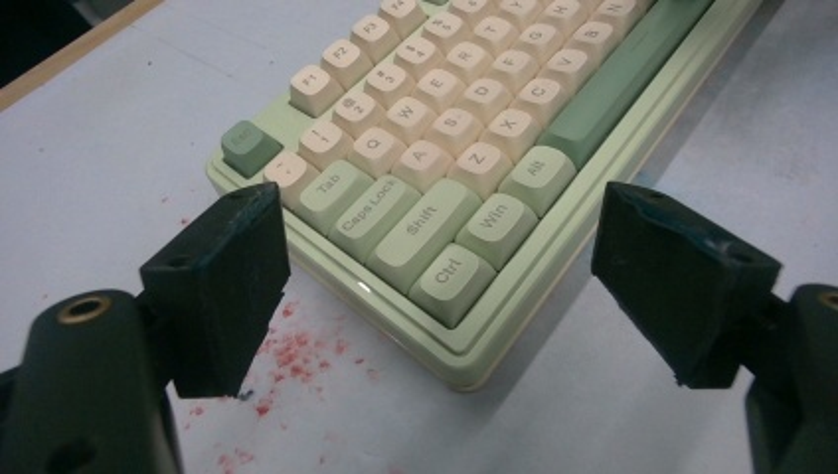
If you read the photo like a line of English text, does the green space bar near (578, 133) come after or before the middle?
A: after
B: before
A

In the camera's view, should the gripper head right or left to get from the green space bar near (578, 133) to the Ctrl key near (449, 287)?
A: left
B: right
A

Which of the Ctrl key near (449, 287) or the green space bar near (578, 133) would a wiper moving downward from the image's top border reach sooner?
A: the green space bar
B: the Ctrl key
A

